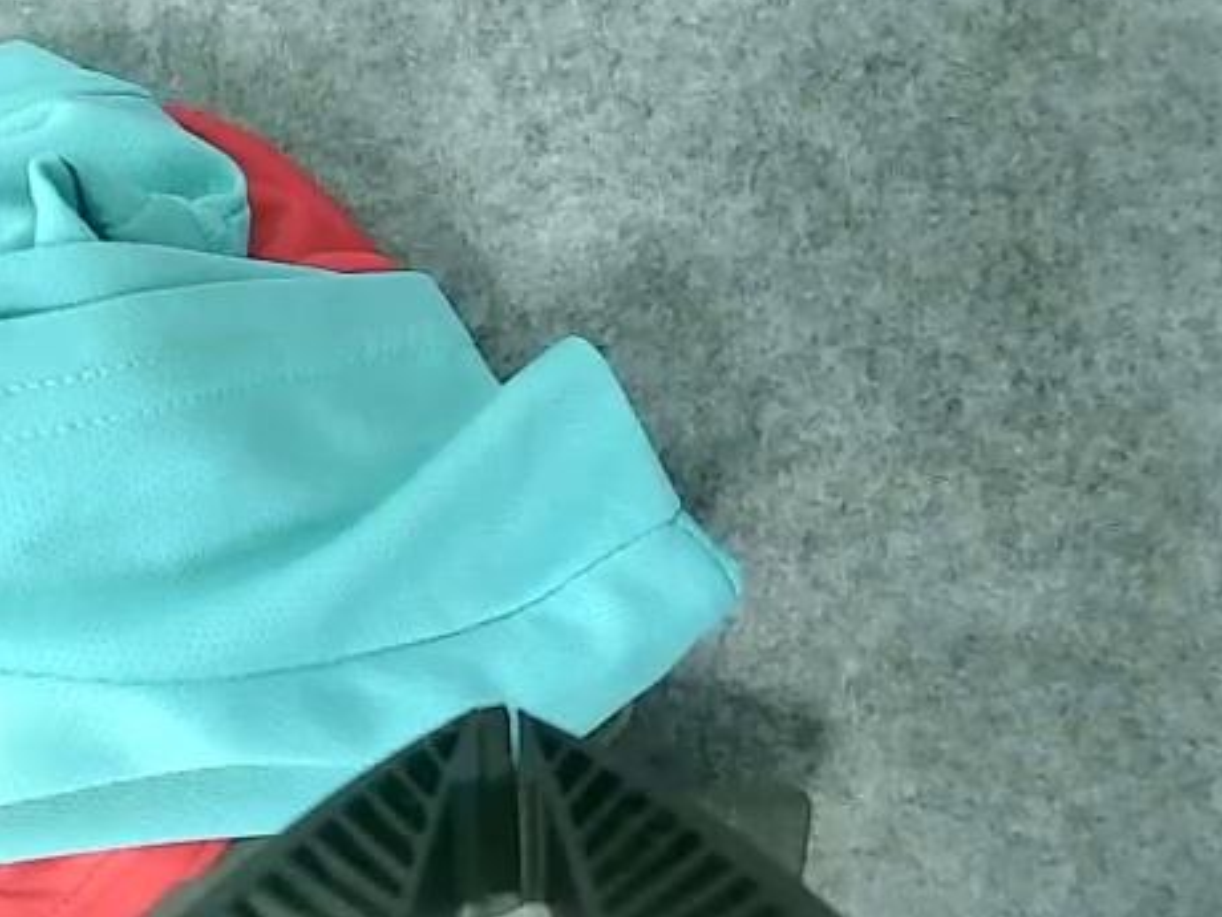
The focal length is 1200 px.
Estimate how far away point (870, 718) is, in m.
0.26
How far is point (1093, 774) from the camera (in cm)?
25.9
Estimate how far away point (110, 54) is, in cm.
25.9
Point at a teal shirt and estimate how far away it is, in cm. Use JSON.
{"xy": [142, 524], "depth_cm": 17.6}
